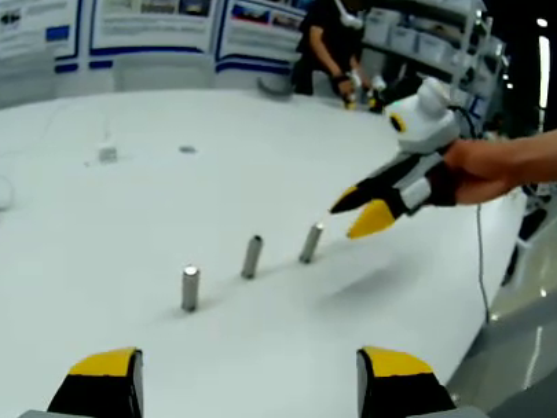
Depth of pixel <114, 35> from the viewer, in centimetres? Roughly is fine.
about 153 cm
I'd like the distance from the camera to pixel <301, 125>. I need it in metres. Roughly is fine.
about 0.91 m
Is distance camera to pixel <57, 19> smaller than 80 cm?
no
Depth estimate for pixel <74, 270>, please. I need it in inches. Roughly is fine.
about 10 in
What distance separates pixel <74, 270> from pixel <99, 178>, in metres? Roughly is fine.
about 0.21 m
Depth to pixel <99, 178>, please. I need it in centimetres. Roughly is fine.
about 42 cm
